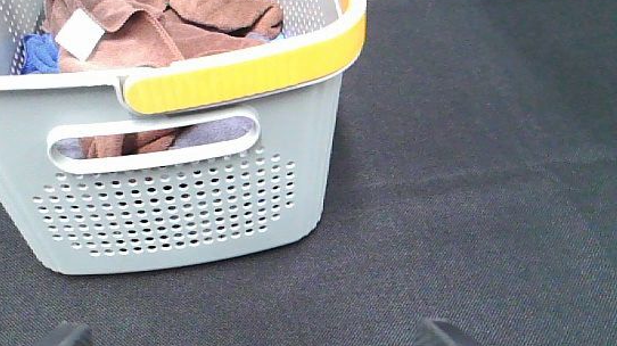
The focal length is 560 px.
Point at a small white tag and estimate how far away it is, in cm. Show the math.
Position in the image: (83, 36)
Edges: (68, 50), (93, 19)
Span in pixels = sqrt((93 - 68)**2 + (50 - 19)**2) = 40 px
Real span ~ 3.2 cm
Distance from the camera = focal length * real span / span in pixels = 560 * 3.2 / 40 = 44.8 cm
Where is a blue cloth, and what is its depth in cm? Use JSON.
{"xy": [34, 51], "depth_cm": 49.7}
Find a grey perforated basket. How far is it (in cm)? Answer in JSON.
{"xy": [186, 205], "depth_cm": 38.1}
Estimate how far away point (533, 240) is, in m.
0.443
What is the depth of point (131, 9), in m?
0.460
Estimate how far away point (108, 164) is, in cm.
33.3
